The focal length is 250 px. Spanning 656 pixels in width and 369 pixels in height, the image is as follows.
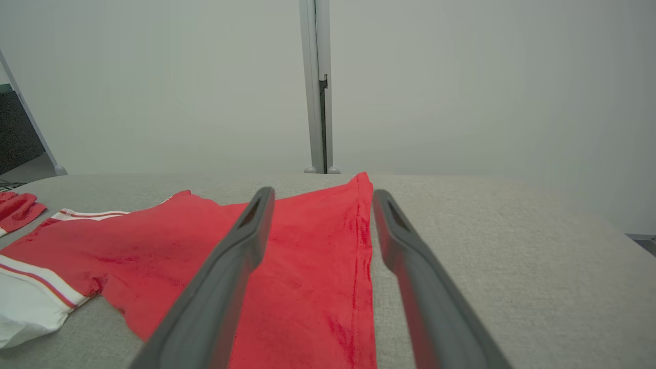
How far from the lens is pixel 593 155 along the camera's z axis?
617 millimetres

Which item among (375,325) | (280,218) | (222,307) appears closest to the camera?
(222,307)

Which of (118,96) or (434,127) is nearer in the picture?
(434,127)

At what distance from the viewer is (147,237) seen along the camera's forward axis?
248mm

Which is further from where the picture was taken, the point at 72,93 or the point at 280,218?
the point at 72,93

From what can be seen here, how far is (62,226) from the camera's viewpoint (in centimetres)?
27.4

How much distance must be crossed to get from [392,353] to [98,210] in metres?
0.428

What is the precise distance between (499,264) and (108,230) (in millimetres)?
403

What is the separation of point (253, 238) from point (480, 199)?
0.359m

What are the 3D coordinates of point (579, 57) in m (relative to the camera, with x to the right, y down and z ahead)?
(0.564, -0.276, 0.524)

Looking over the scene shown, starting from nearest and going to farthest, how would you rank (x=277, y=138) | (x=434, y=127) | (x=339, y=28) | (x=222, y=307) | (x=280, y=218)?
(x=222, y=307), (x=280, y=218), (x=339, y=28), (x=434, y=127), (x=277, y=138)

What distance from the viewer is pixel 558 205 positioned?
33.3 centimetres

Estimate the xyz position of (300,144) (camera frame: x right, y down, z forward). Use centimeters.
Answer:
(-7.5, -10.6, 72.5)

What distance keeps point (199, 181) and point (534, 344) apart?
478mm

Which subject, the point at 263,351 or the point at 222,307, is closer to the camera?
the point at 222,307

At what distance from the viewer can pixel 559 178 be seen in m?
0.659

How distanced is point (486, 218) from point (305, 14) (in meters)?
0.563

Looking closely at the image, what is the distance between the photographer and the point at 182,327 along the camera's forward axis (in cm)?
5.4

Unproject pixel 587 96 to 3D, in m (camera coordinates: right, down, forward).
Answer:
(0.614, -0.200, 0.556)

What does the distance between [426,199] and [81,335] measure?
0.390 meters

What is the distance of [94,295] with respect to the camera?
0.219 m

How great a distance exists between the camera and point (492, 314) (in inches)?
7.73

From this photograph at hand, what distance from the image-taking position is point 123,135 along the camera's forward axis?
2.604 feet
